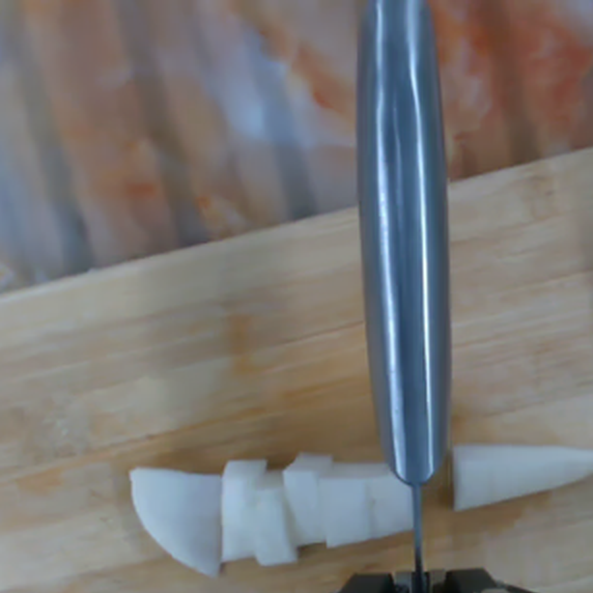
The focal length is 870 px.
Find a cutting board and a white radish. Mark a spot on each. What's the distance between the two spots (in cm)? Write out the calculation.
Cutting board: at (176, 360), depth ≈ 29.6 cm
White radish: at (176, 499), depth ≈ 29.0 cm
Gap across the image ≈ 4.6 cm
Depth gap = 29.6 − 29.0 = 0.6 cm
Straight-line distance = √(gap across the image² + depth gap²) = √(4.6² + 0.6²) = 4.6 cm
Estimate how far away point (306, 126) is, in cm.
30.5
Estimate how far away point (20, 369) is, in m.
0.297
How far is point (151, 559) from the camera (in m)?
0.301
